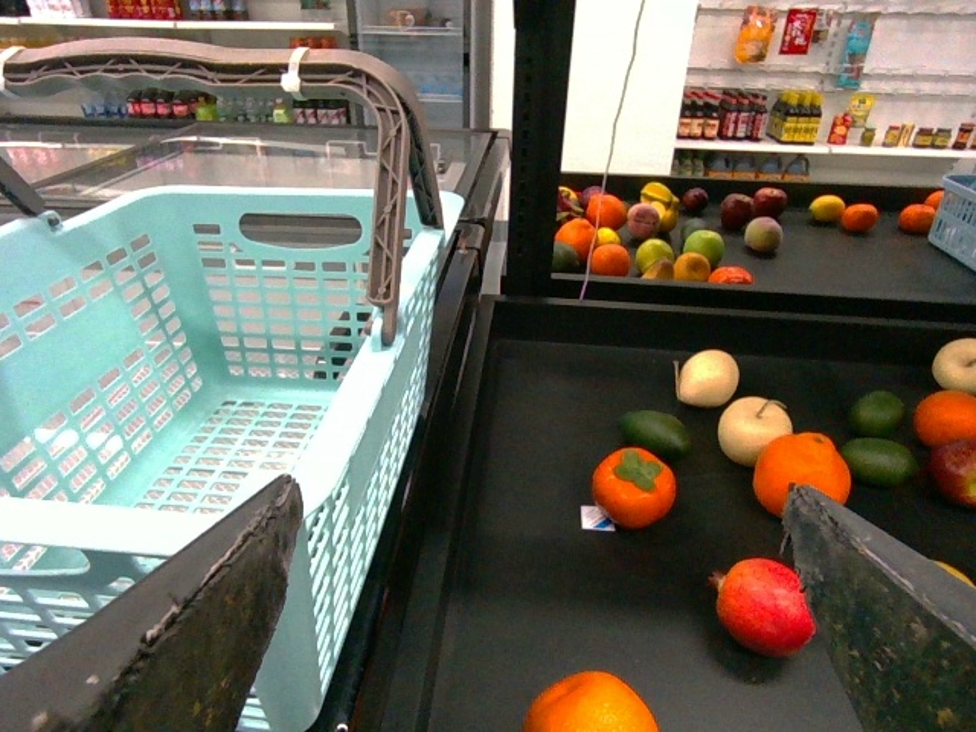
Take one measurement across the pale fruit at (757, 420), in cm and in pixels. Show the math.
Physical span: about 8.9 cm
Endpoints: (723, 451), (778, 403)
Span in pixels = sqrt((778 - 723)^2 + (451 - 403)^2) = 73 px
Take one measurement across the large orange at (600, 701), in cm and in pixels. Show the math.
Physical span: about 7.8 cm
Endpoints: (532, 701), (644, 701)
Span in pixels = 644 - 532 = 112 px
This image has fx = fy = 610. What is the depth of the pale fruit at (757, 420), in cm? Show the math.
Distance from the camera = focal length * physical span / span in pixels = 610 * 8.9 / 73 = 74.4 cm
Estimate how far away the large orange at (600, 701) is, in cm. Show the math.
Distance from the camera = focal length * physical span / span in pixels = 610 * 7.8 / 112 = 42.5 cm
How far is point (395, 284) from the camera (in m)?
0.271
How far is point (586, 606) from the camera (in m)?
0.564
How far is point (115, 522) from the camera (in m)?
0.178
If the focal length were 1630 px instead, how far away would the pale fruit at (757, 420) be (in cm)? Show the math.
Distance from the camera = focal length * physical span / span in pixels = 1630 * 8.9 / 73 = 198.7 cm
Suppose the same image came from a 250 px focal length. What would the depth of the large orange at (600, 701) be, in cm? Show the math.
Distance from the camera = focal length * physical span / span in pixels = 250 * 7.8 / 112 = 17.4 cm
